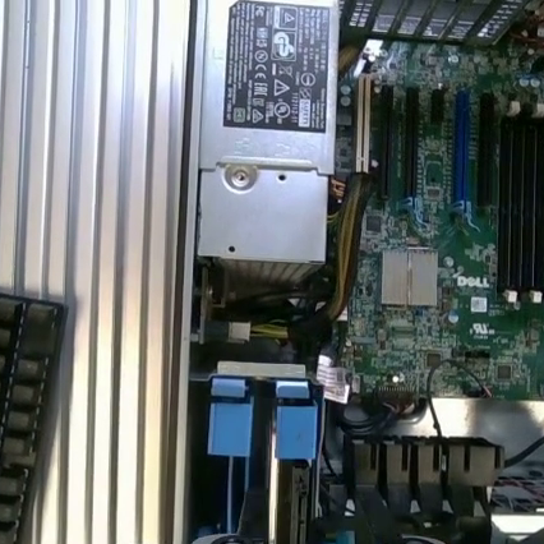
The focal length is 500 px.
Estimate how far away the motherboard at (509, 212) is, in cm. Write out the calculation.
Physical span ≈ 28.5 cm
Opposite edges: (509, 45), (509, 399)
Apparent span = 399 - 45 = 354 px
Depth = focal length * physical span / apparent span = 500 * 28.5 / 354 = 40.3 cm
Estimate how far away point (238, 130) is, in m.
0.242
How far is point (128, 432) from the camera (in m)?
0.405
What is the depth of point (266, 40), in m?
0.244
